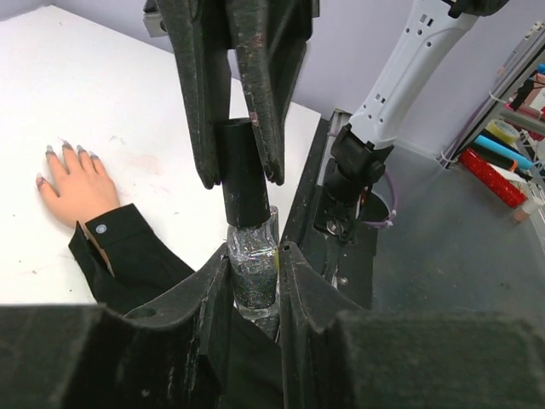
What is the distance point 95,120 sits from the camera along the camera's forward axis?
579 mm

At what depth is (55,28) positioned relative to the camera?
734 millimetres

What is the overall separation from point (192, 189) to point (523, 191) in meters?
0.80

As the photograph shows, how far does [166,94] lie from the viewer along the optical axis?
27.21 inches

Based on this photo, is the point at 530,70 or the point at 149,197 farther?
the point at 530,70

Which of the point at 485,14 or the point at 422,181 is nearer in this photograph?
the point at 485,14

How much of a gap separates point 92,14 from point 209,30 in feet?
3.08

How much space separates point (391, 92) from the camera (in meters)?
0.44

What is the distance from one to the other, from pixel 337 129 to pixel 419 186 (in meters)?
0.23

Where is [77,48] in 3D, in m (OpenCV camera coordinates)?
(-0.423, -0.345, 0.709)

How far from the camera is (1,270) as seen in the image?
0.38 meters

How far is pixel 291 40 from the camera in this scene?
0.471ft

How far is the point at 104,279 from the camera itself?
37.0 cm

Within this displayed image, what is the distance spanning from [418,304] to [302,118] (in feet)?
1.55

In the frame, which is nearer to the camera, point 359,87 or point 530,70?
point 530,70

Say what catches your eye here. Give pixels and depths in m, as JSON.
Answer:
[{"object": "small glittery dark polish bottle", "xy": [255, 277], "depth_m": 0.110}, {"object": "table", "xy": [170, 111], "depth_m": 0.656}]

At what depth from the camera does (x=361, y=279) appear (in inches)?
20.29

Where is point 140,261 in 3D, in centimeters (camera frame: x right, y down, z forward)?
(-15.6, 6.1, 38.5)
